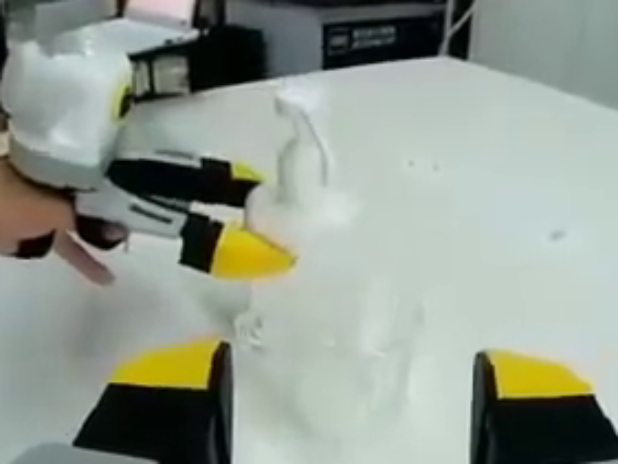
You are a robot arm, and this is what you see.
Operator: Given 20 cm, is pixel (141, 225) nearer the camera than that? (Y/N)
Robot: N.
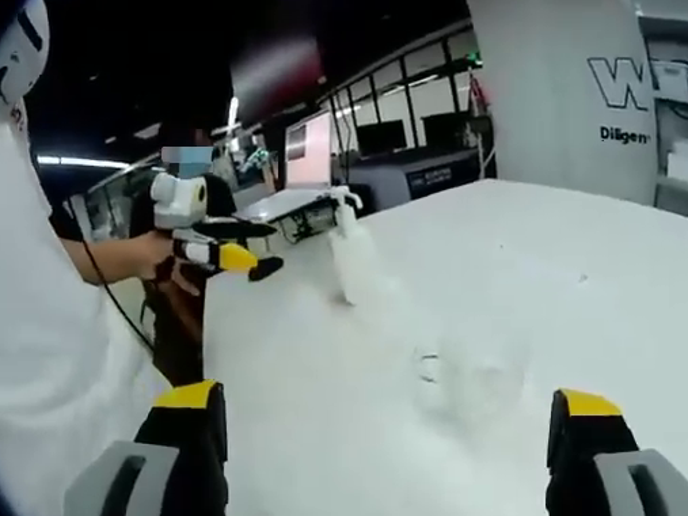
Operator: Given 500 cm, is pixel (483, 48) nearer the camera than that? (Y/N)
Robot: Y.
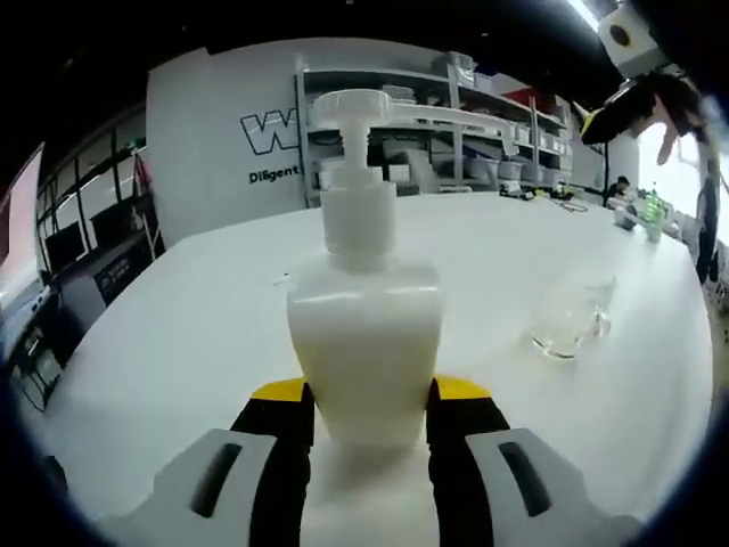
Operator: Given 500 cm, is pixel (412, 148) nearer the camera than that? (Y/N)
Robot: Y.
